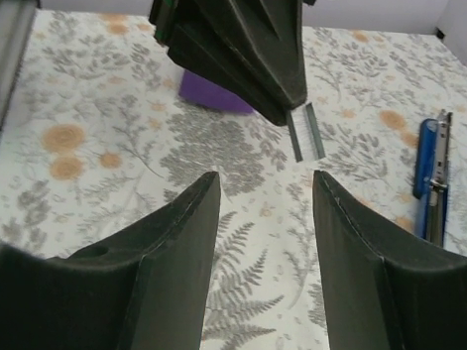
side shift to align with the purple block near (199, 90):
Left by 3 inches
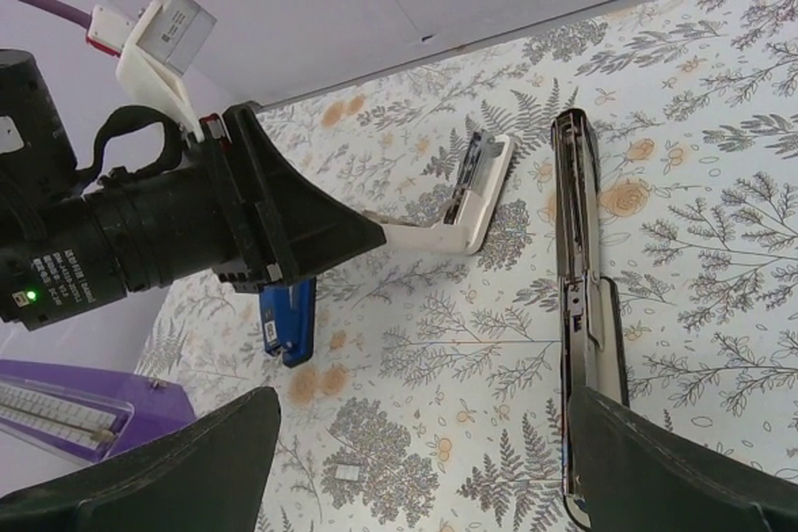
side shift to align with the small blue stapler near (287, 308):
Left by 5 inches
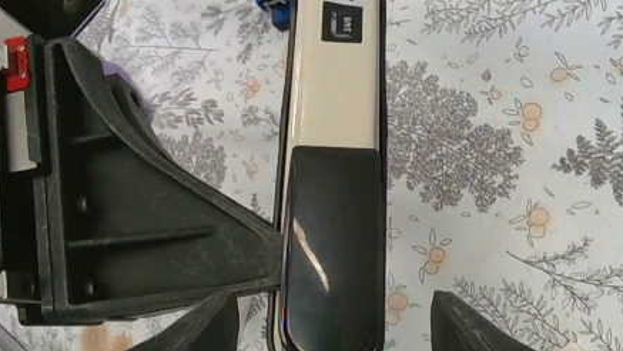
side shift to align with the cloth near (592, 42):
Right by 5 inches
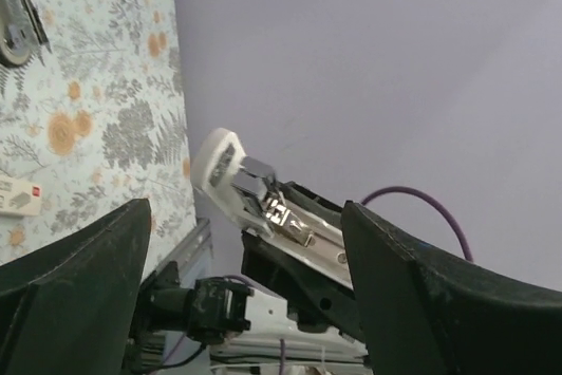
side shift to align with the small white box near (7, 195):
Left by 8 inches
